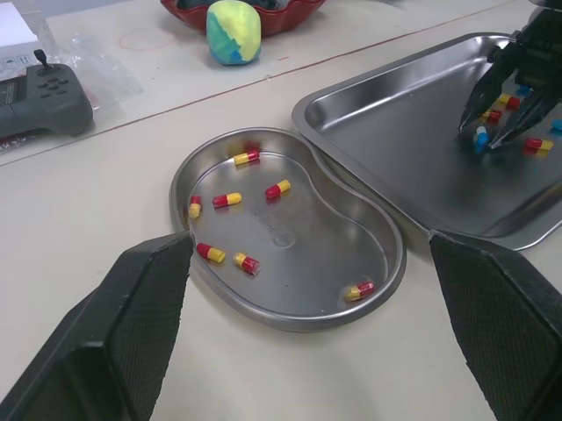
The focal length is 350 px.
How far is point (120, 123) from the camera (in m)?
0.333
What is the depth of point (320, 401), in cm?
15.5
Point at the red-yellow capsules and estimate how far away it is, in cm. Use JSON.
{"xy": [226, 201], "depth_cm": 25.1}
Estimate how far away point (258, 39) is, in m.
0.384
